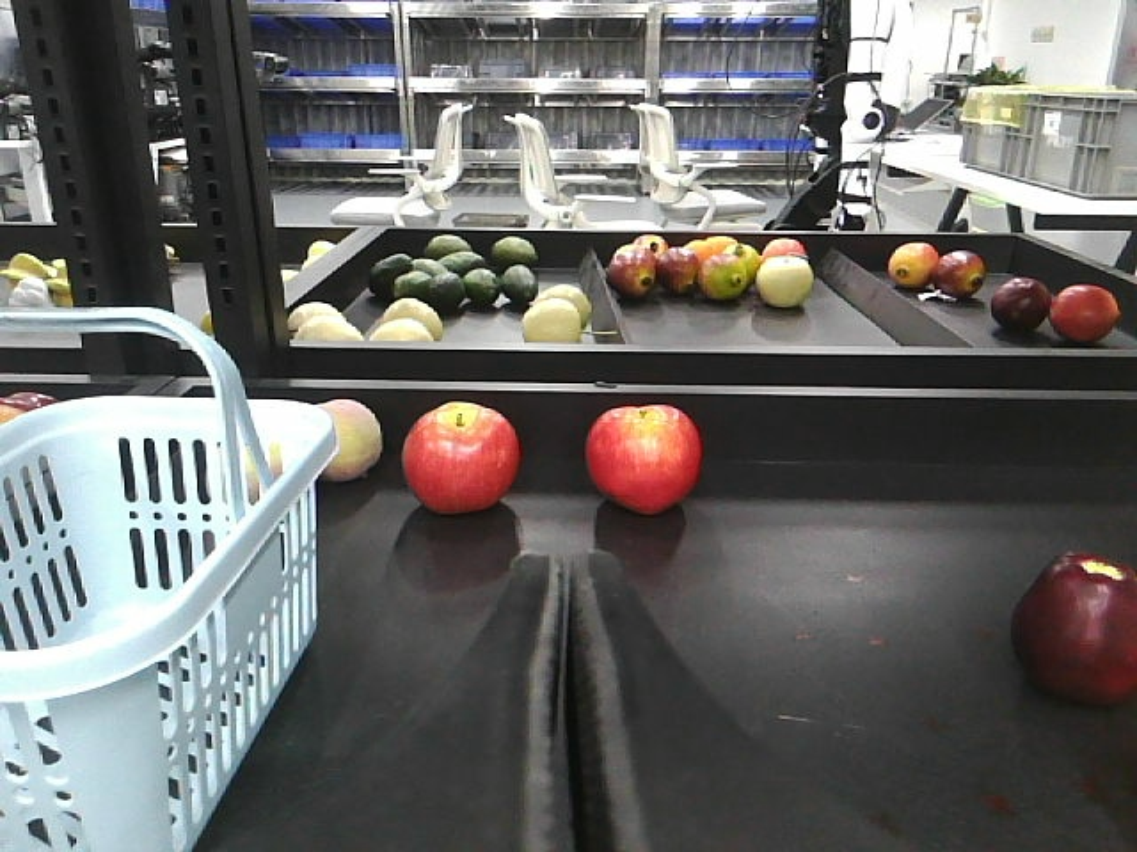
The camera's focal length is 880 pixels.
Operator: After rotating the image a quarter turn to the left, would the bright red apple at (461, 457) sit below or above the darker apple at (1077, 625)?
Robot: below
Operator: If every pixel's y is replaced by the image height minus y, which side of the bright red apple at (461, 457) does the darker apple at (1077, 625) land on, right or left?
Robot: right
